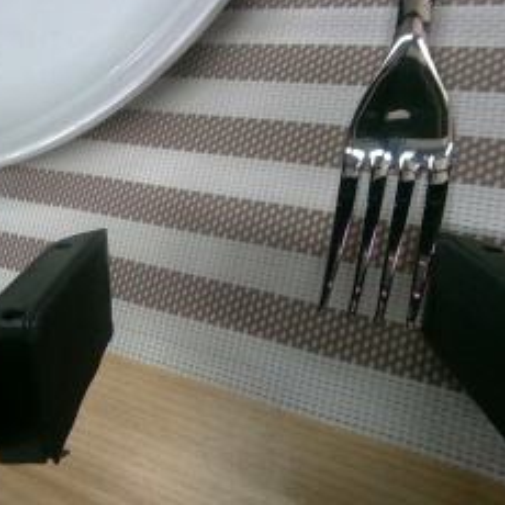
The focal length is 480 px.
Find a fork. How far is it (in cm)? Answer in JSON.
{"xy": [400, 132], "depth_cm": 10.6}
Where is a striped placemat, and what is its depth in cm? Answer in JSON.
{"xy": [200, 174], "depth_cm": 13.4}
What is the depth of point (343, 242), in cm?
11.4
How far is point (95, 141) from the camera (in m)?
0.150
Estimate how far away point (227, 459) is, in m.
0.116
